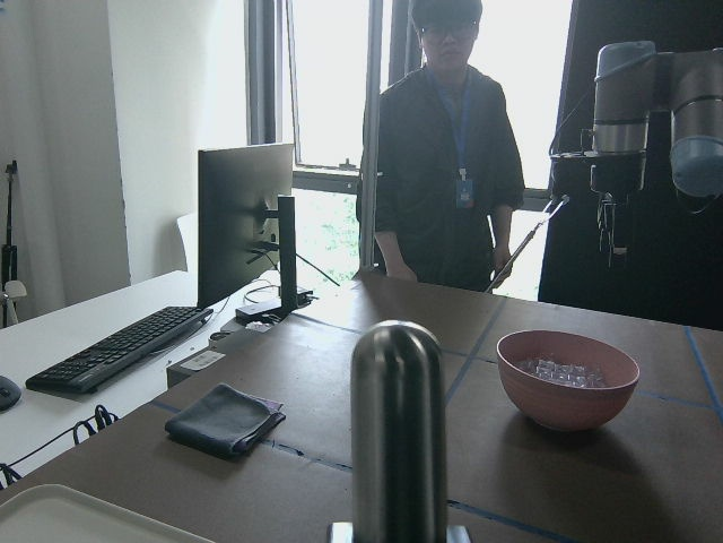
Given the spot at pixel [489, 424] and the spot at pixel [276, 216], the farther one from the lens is the spot at pixel [276, 216].
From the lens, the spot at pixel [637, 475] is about 66 centimetres away.
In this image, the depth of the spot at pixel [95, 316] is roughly 136 centimetres.
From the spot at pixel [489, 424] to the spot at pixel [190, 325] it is 80 centimetres.
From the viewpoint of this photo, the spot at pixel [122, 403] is 97 centimetres away.
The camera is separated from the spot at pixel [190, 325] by 128 centimetres.
